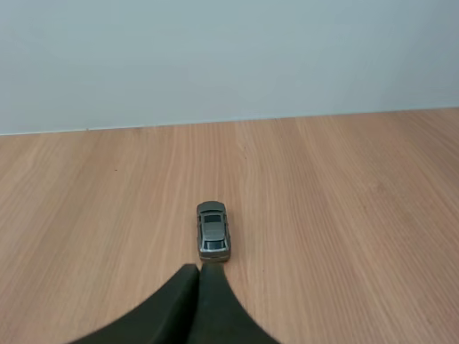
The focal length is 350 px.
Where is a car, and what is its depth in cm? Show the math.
Location: (213, 236)
Opposite edges: (198, 231), (229, 231)
Apparent size = 229 - 198 = 31 px
Physical size ≈ 2.5 cm
Distance = focal length * physical size / apparent size = 350 * 2.5 / 31 = 28.2 cm
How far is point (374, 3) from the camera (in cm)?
40.3
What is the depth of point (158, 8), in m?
0.386
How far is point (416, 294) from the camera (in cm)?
24.7
